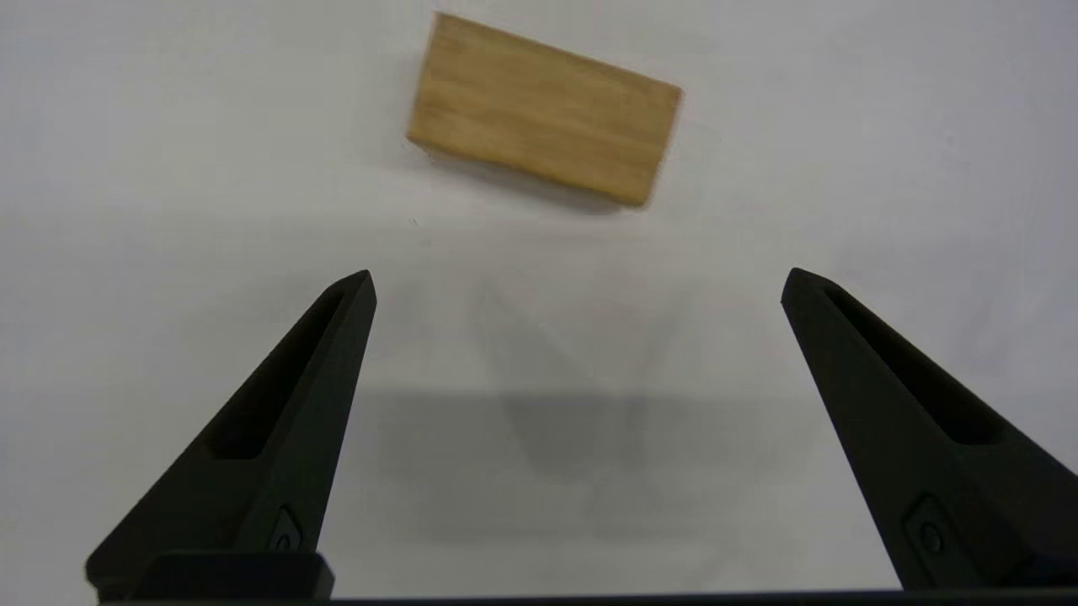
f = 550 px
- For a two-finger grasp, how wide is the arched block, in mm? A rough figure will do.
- 29 millimetres.
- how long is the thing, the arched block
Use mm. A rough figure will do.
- 59 millimetres.
